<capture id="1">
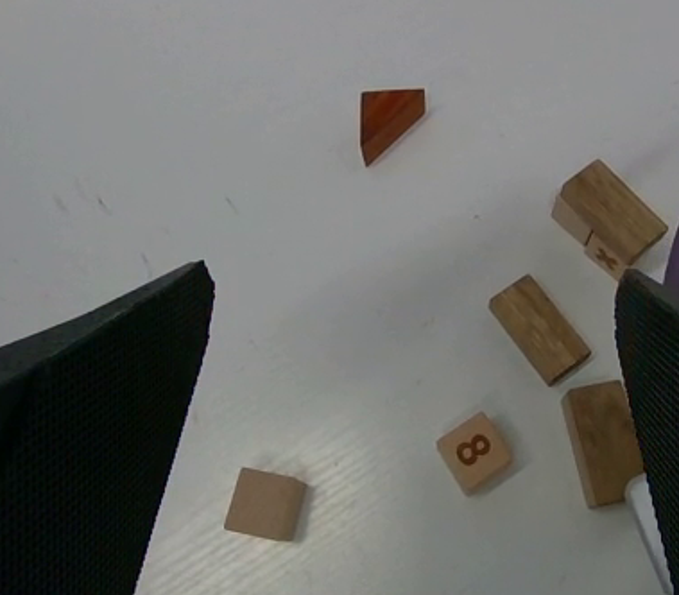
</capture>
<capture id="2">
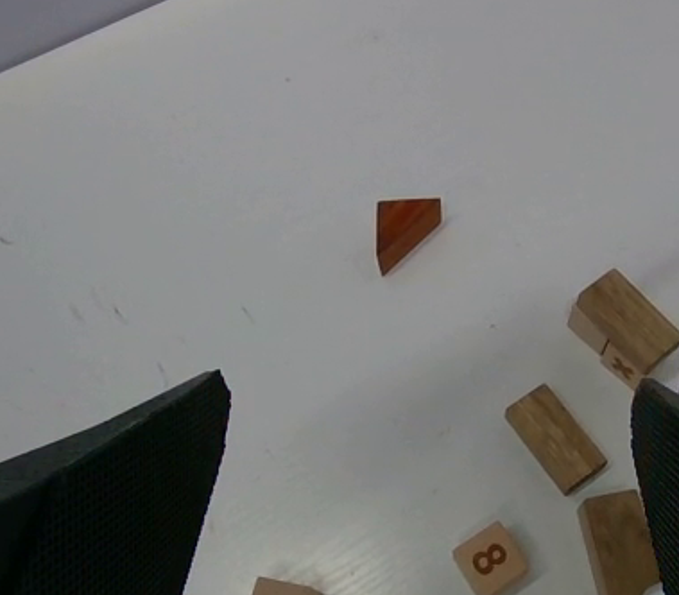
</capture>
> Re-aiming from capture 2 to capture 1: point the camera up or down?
down
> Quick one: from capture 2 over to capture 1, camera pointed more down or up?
down
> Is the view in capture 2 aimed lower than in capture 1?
no
